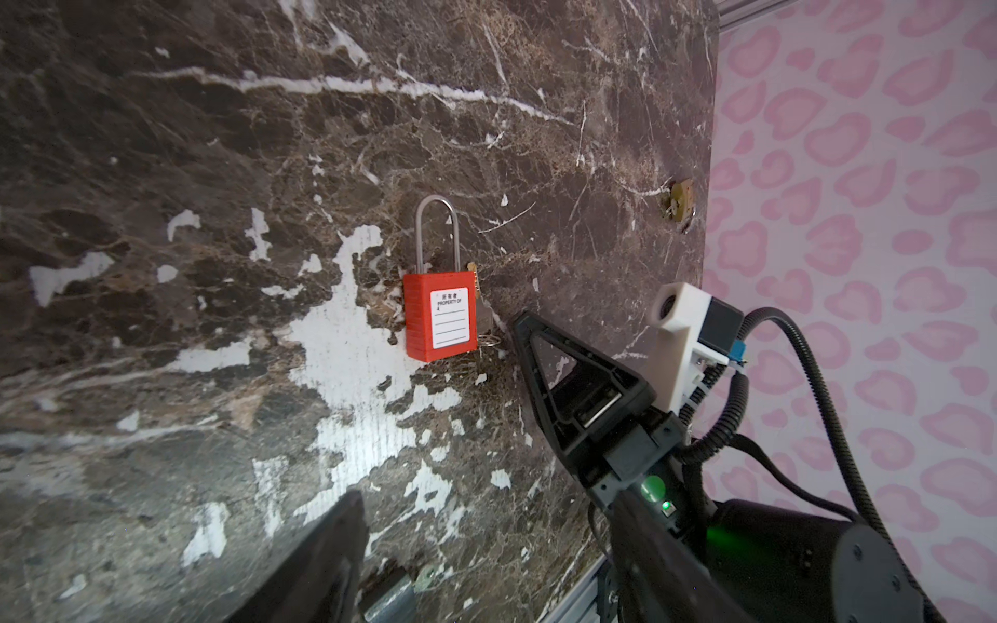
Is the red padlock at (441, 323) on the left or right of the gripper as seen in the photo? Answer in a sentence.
Pretty sure it's left.
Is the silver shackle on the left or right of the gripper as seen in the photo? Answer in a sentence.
Pretty sure it's left.
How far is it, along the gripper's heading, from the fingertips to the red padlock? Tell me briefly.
4 in along the approach axis.
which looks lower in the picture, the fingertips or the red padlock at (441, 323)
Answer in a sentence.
The fingertips are lower in the picture.
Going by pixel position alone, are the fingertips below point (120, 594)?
No.
